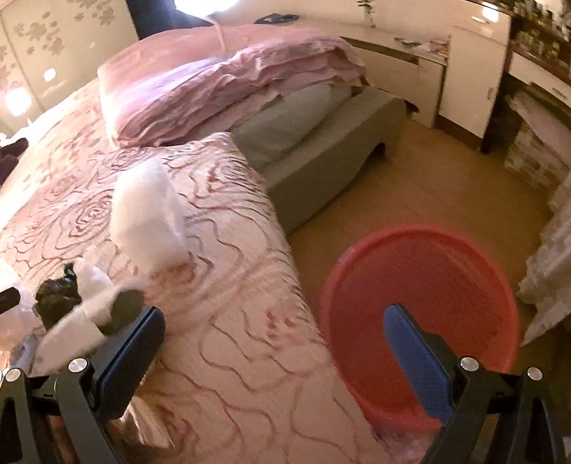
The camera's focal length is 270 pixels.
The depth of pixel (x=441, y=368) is 63 mm.
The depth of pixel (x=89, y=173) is 364 mm.
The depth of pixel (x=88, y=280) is 172 mm.
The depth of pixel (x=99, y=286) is 176 mm.
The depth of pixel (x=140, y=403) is 128 mm.
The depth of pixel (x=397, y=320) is 96 mm.
